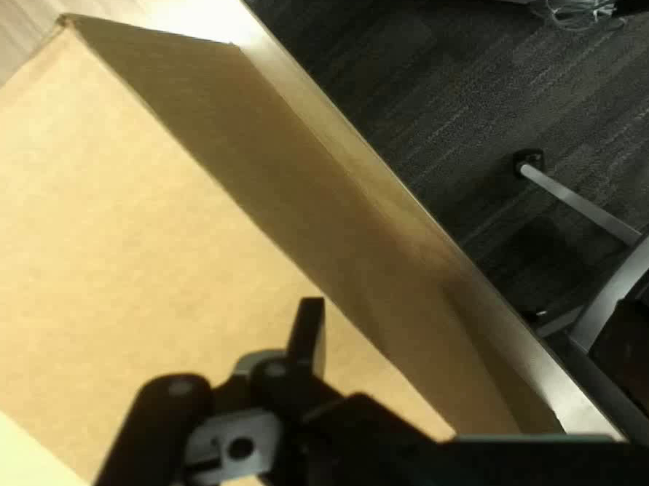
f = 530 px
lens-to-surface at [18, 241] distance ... 0.208 m
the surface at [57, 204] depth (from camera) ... 0.203 m
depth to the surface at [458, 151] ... 1.161 m
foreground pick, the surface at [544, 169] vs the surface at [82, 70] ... the surface at [82, 70]
